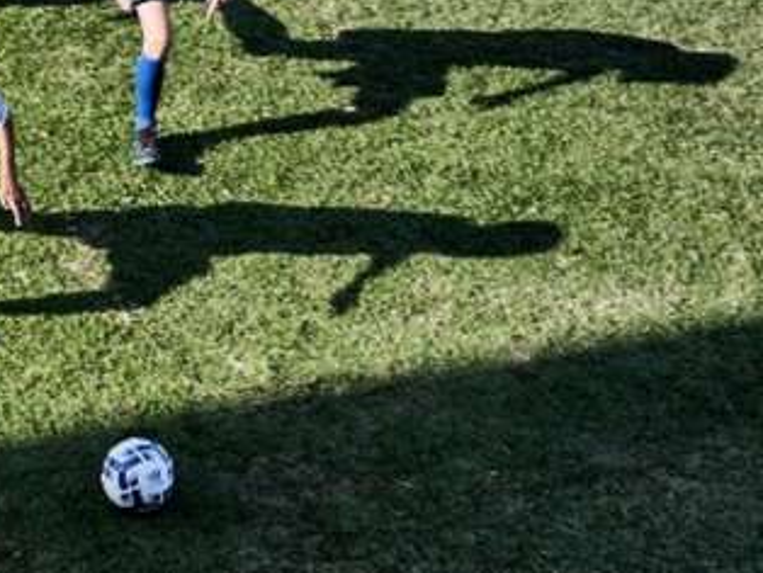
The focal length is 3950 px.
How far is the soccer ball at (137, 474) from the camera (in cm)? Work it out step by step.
Edges: (99, 475), (176, 475)
Physical span ≈ 30.2 cm
Span in pixels = 176 - 99 = 77 px
Distance from the camera = focal length * physical span / span in pixels = 3950 * 30.2 / 77 = 1549.2 cm
